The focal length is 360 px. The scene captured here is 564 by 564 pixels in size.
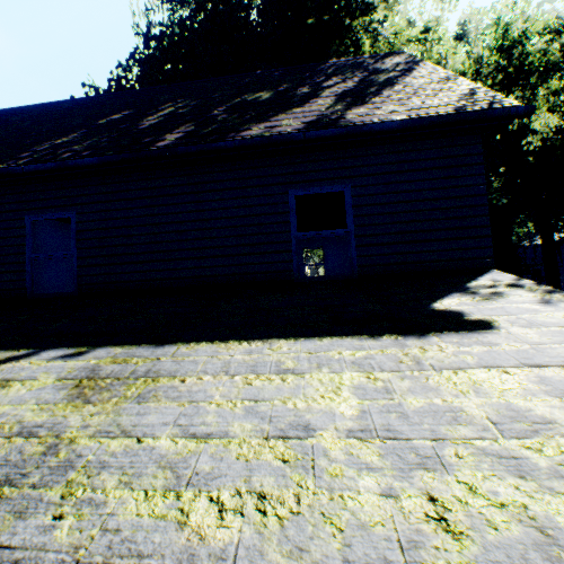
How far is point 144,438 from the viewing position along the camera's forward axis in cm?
200

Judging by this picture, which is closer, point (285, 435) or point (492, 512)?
point (492, 512)

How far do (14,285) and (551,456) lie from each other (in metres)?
7.88

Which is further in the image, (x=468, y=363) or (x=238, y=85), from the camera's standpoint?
(x=238, y=85)

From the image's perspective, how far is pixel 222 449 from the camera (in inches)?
74.0

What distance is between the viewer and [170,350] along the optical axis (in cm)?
332

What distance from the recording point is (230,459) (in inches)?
70.9

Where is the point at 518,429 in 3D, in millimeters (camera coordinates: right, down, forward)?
(1166, 724, 1940)

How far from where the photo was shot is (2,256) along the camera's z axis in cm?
650

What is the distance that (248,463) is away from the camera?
5.82 feet

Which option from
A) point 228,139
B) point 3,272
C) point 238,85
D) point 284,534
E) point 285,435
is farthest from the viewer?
point 238,85

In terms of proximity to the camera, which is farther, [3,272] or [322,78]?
[322,78]

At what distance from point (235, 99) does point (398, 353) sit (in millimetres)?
7689

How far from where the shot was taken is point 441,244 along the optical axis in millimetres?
5962

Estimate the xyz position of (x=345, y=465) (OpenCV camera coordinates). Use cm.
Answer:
(28, 83, 173)

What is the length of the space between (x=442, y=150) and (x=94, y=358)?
584cm

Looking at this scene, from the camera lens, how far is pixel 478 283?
199 inches

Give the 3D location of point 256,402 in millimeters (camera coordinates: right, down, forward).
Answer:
(-169, 753, 2325)

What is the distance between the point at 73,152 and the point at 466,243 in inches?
279

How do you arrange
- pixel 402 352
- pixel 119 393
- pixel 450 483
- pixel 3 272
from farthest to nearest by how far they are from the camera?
pixel 3 272, pixel 402 352, pixel 119 393, pixel 450 483

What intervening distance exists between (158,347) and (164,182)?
389 cm

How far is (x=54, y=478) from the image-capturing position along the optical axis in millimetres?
1716

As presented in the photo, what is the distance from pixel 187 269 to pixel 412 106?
4.78 m
